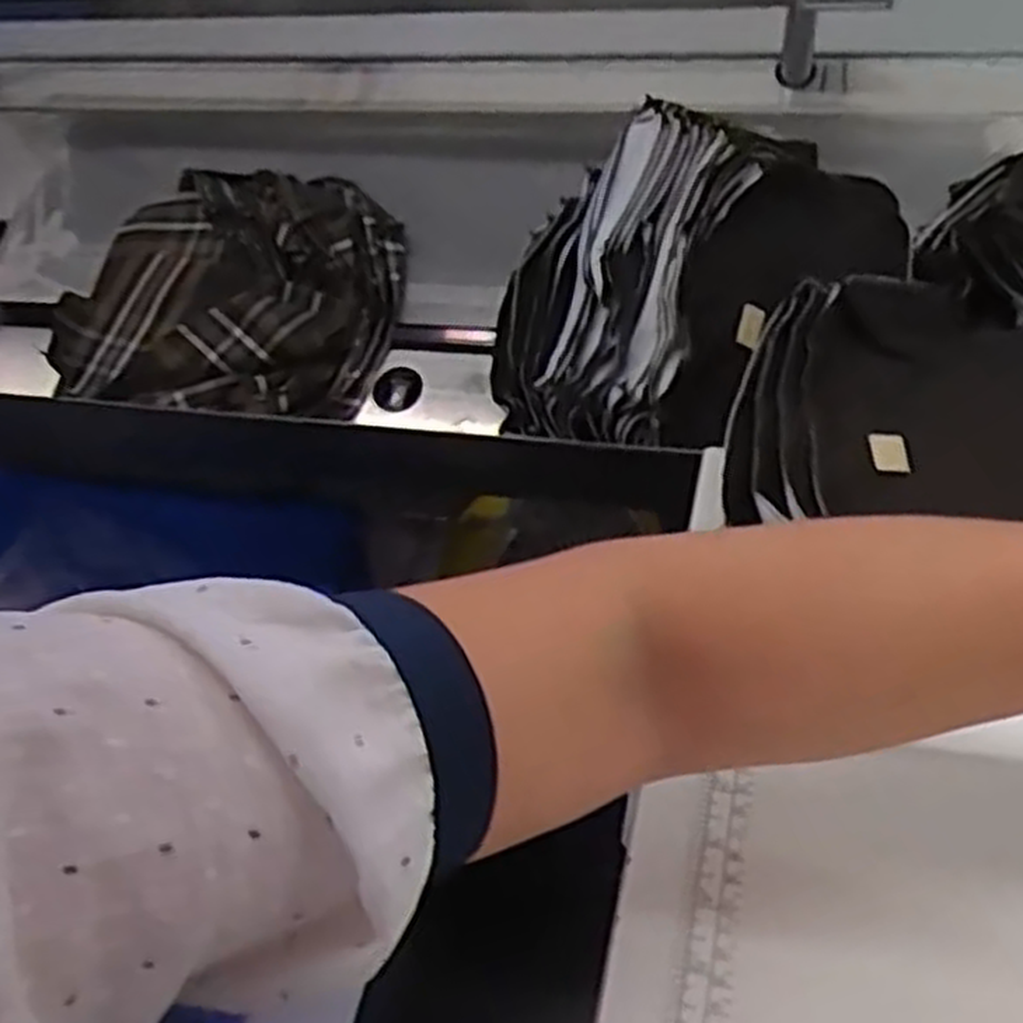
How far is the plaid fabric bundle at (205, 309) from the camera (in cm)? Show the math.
Edges: (60, 298), (404, 298)
True size ≈ 27.4 cm
Size in pixels = 404 − 60 = 344 px
Focal length ≈ 1020 px
Distance = focal length × true size ÷ size in pixels = 1020 × 27.4 ÷ 344 = 81.2 cm
